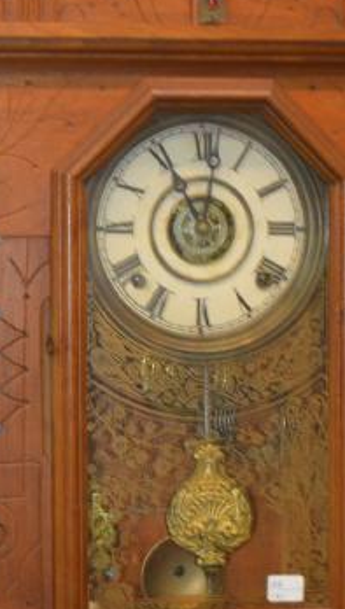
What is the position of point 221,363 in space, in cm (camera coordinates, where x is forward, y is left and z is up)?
(128, -4, -5)

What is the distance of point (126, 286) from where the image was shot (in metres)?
1.26

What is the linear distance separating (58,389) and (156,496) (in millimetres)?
136

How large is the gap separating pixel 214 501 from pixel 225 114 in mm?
350

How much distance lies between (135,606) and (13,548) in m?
0.12

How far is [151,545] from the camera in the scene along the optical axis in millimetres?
1265

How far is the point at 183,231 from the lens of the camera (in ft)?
4.18

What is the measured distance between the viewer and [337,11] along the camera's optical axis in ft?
4.23

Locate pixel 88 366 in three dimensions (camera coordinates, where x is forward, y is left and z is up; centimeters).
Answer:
(125, 7, -6)

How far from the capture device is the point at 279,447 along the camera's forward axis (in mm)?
1282

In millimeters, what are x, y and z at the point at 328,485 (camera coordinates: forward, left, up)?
(1276, -141, -164)

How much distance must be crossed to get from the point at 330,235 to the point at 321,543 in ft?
0.92

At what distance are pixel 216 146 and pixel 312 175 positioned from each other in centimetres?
9

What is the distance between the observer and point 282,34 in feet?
4.08

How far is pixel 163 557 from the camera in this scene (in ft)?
4.16

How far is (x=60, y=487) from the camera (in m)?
1.23

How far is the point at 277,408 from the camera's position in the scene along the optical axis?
1.28 meters

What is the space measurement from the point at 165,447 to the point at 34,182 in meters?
0.26
